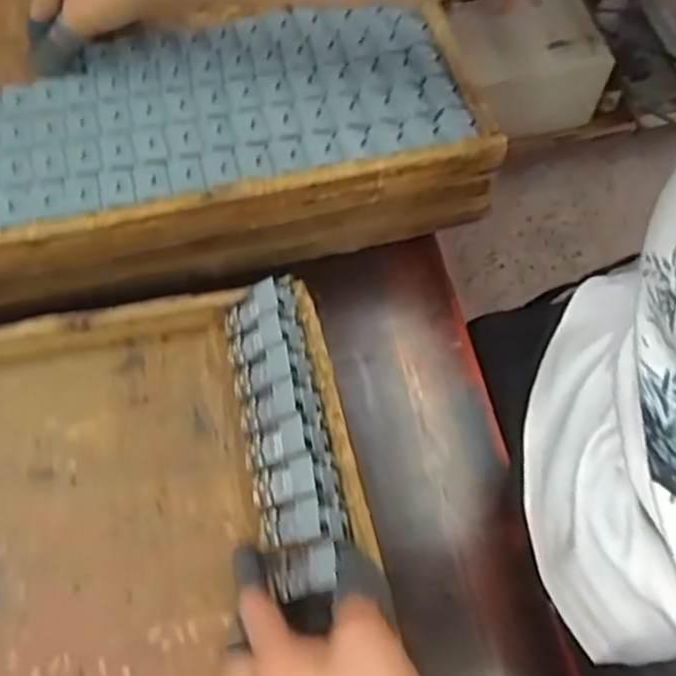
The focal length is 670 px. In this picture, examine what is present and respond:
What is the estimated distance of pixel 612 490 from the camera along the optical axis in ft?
1.172

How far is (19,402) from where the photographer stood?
0.444 meters

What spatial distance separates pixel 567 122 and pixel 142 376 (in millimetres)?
1060

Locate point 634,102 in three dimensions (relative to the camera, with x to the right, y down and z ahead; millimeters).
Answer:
(537, -434, 1255)

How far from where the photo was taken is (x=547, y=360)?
0.451 metres

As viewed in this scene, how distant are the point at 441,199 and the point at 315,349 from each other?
0.504ft

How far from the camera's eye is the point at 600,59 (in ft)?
3.787

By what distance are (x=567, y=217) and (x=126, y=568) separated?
120.4 centimetres

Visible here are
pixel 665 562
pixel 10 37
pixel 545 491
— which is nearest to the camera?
pixel 665 562

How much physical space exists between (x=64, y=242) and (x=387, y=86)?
253 mm

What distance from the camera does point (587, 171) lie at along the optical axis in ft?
4.621

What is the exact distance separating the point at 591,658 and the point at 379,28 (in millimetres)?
438

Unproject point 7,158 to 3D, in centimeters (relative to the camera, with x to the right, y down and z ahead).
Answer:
(-22.6, -12.2, 43.2)

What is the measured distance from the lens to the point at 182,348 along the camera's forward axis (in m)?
0.473

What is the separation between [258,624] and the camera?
0.350 metres

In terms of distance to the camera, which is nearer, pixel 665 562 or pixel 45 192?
pixel 665 562

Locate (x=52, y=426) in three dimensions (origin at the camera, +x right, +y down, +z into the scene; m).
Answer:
(-0.192, 0.058, 0.441)

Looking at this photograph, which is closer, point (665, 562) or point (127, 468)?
point (665, 562)

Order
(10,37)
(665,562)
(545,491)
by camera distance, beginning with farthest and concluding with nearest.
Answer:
(10,37) > (545,491) > (665,562)

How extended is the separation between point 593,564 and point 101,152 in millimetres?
383

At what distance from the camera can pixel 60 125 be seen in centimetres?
44.9

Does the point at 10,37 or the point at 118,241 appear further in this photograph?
the point at 10,37

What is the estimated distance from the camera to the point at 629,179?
1382mm
